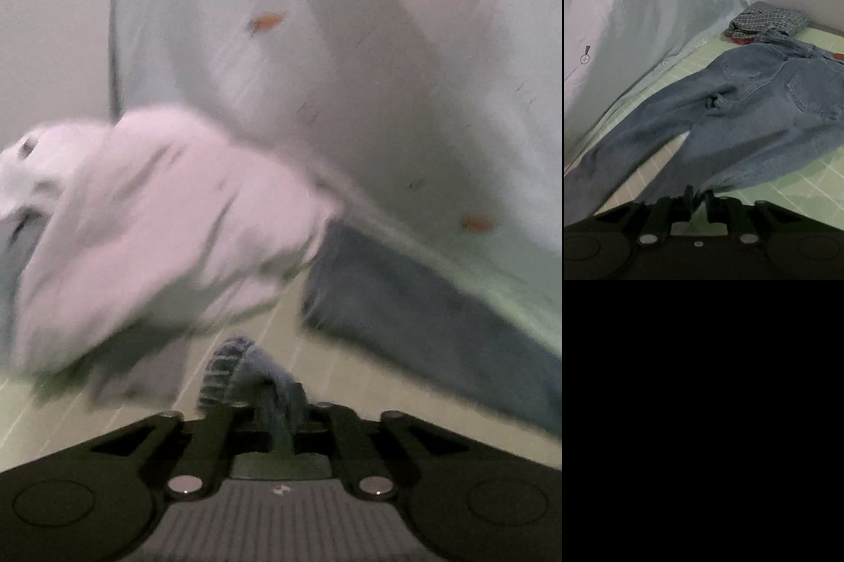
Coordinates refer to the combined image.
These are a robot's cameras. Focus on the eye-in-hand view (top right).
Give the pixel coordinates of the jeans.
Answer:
[754, 116]

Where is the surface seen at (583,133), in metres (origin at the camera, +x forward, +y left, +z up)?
(0.453, 0.387, 0.025)

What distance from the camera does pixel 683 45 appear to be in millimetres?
507

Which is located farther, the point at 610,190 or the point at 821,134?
the point at 610,190

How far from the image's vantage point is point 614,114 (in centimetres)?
50.0

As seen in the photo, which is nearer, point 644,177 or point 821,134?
point 821,134

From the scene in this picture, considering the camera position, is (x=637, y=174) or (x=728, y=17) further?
(x=728, y=17)

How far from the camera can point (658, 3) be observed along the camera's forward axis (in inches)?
13.94

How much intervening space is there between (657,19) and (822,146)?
1.638 ft

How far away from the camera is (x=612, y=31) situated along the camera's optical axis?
33.0 centimetres

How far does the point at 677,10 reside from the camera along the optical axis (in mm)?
406

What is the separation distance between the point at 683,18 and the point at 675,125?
0.39 m

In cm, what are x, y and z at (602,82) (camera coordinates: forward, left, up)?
(40.4, 28.6, 16.9)

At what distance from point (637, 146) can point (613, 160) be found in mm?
68

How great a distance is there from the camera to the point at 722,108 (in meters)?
0.28

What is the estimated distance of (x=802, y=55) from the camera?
277 millimetres

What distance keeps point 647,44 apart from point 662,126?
29.2cm

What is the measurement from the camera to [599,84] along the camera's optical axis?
1.318ft

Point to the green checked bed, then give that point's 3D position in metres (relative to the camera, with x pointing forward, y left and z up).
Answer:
(835,185), at (0.162, -0.166, -0.055)
